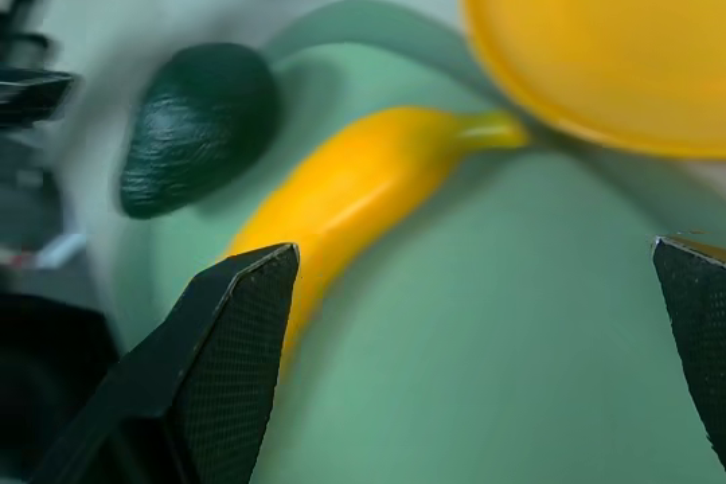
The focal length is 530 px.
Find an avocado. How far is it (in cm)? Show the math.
Location: (205, 124)
Edges: (124, 163), (272, 76)
Size in the image = √((272 - 124)² + (163 - 76)²) = 172 px
Actual size ≈ 7.3 cm
Distance from the camera = focal length · actual size / size in the image = 530 · 7.3 / 172 = 22.5 cm
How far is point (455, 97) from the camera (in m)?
0.205
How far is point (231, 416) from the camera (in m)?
0.069
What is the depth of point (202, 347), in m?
0.063
